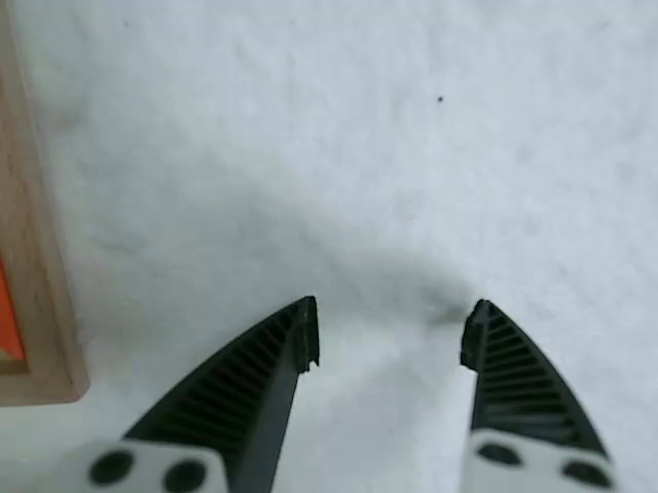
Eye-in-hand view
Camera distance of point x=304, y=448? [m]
0.136 metres.
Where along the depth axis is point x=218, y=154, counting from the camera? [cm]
11.0 centimetres.
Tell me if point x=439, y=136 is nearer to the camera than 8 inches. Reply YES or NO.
YES.
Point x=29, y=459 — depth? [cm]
13.5 centimetres.
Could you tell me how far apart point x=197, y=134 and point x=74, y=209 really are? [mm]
36 millimetres.
